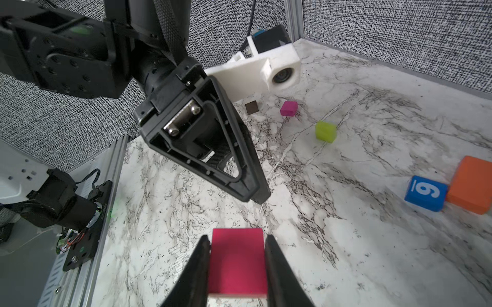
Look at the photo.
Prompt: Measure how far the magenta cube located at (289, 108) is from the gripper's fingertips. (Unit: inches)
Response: Something like 13.2in.

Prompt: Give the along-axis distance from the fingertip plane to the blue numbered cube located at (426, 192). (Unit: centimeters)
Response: About 9.6cm along the axis.

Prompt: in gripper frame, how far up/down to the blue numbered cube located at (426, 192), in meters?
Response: The TCP, moving up or down in the gripper's own frame to center on the blue numbered cube located at (426, 192), needs to go 0.050m down.

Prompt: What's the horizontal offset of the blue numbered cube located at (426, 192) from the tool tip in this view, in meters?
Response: 0.226m to the right to line up with the blue numbered cube located at (426, 192).

